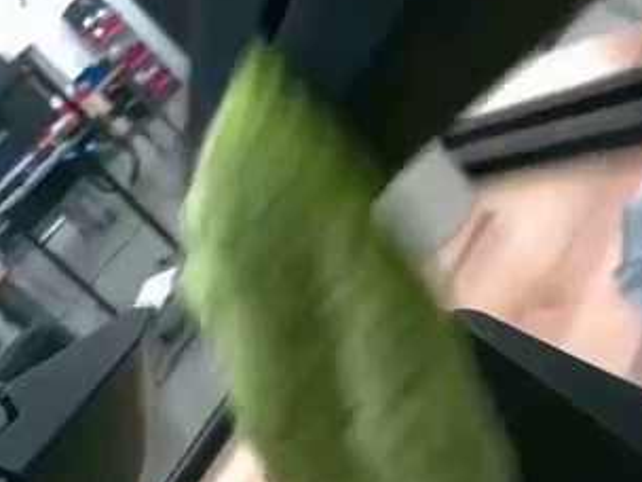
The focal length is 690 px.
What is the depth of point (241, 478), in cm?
54.3
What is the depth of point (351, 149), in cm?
4.8
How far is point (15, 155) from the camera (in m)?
3.118
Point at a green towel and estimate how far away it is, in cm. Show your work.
Pixel: (364, 415)
Edge pixels: (233, 399), (434, 302)
Span in the image = √((434 - 233)² + (399 - 302)²) = 223 px
Actual span ≈ 1.7 cm
Distance from the camera = focal length × actual span / span in the image = 690 × 1.7 / 223 = 5.3 cm
